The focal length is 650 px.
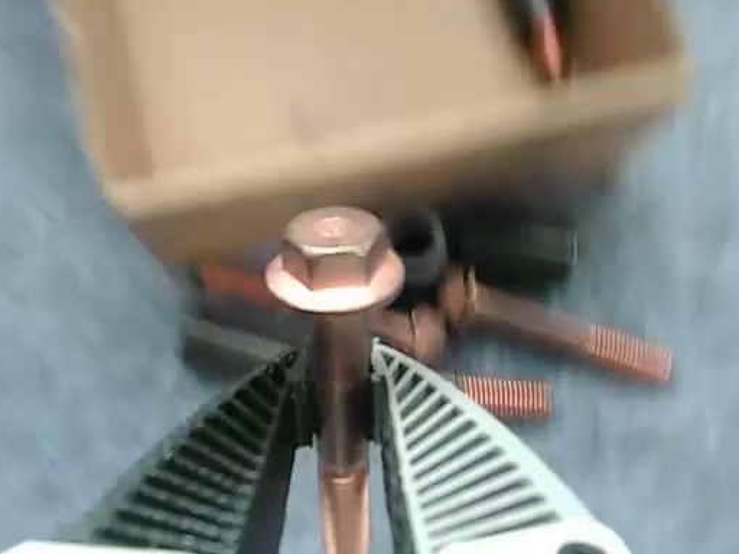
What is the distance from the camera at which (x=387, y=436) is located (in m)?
0.103

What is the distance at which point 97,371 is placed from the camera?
192 millimetres

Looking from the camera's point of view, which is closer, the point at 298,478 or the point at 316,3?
the point at 298,478

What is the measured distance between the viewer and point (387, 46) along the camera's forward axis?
0.220 metres

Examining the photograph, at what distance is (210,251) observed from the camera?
19.5 centimetres

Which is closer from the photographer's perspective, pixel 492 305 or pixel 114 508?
pixel 114 508

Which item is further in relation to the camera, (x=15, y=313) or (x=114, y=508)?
(x=15, y=313)

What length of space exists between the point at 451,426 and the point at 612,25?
0.491 feet

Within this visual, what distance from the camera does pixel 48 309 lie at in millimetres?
196

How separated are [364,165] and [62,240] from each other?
0.337 ft

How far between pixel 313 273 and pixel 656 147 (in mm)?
167

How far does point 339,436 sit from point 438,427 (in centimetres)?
2.6

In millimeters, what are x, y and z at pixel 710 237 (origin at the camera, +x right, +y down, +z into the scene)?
(111, -13, 214)

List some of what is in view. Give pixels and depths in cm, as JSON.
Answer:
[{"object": "copper bolt", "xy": [332, 266], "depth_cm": 9.6}, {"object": "cardboard box", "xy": [388, 157], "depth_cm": 16.1}]

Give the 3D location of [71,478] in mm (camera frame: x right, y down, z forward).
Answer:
(-84, 57, 185)

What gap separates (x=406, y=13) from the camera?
0.734 feet

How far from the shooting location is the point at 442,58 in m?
0.221

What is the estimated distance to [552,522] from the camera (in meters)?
0.083
